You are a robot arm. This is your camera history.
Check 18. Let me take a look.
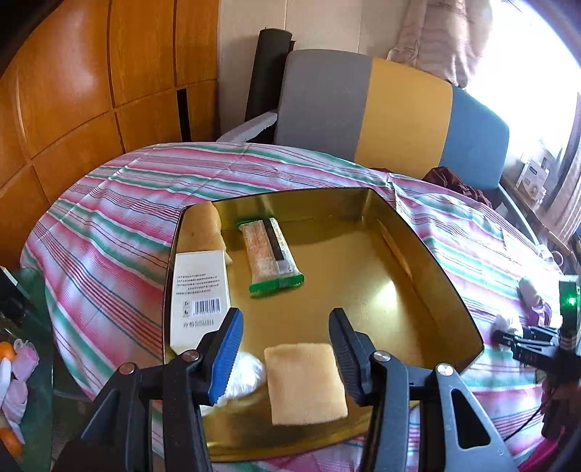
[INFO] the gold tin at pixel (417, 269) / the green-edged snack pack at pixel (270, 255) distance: 18.1 cm.
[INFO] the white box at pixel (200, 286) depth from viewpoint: 18.1 cm.
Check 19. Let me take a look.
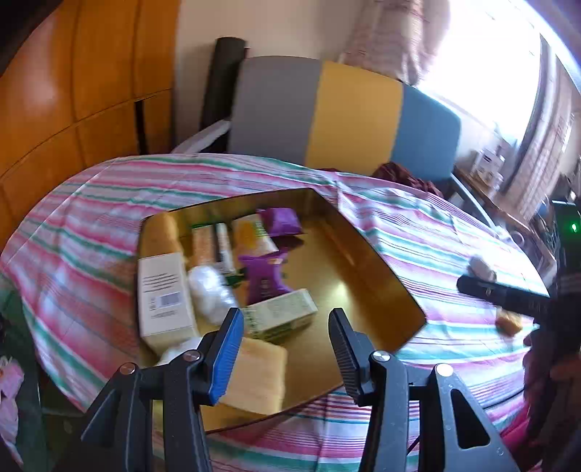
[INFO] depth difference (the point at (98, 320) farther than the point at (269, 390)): 4.2 cm.
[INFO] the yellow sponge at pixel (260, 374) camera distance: 16.4 cm.
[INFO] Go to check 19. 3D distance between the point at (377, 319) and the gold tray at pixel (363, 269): 7.0 cm.
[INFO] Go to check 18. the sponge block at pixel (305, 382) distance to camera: 14.4 cm.
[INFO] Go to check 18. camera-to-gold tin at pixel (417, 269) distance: 24.1 cm.
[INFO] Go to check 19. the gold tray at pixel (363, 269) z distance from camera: 28.7 cm.
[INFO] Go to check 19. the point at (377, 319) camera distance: 25.1 cm.
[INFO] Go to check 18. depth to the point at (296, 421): 12.4 cm.
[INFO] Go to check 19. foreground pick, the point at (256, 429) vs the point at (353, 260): The point at (256, 429).
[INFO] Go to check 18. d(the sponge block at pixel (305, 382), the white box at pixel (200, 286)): 11.6 cm.
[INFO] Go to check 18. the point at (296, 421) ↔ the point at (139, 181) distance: 53.0 cm.
